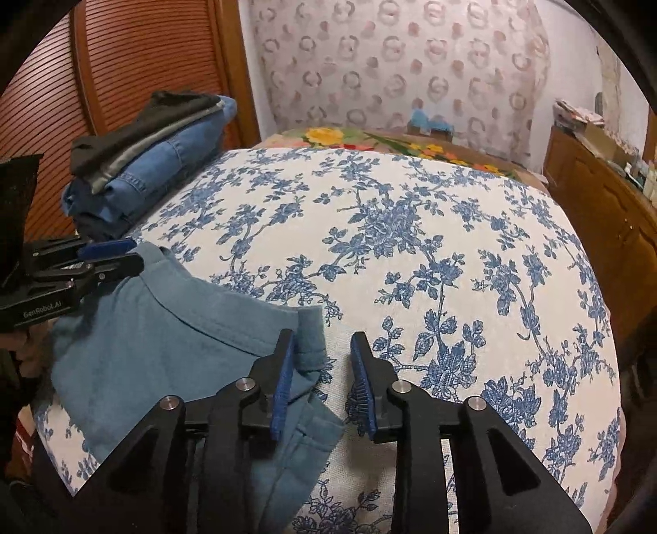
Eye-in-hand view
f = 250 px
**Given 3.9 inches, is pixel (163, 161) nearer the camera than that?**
No

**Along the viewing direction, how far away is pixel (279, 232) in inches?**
8.2

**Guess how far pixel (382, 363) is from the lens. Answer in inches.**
3.6

